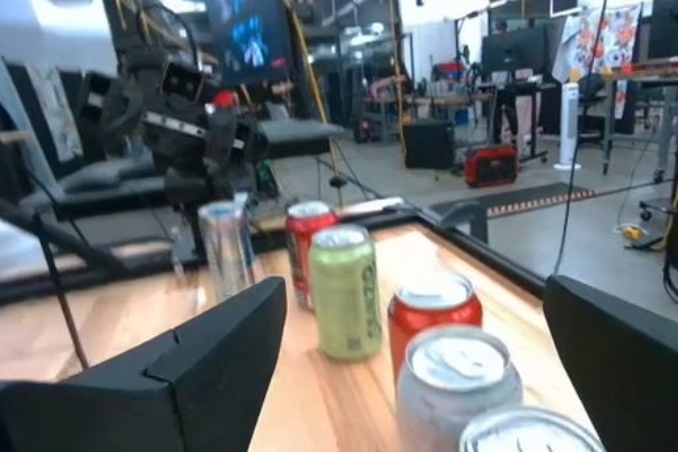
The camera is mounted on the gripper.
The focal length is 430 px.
tool-frame planar end effector move to the silver can at column 457, row 375 - right by 0.03 m and down by 0.09 m
sideways alignment to the red can at column 312, row 216 - left by 0.09 m
the green can at column 340, row 255 distance from fingertips - 0.28 m
the red can at column 312, row 216 depth along approach from fingertips - 0.36 m
depth to the silver can at column 457, row 375 - 0.20 m
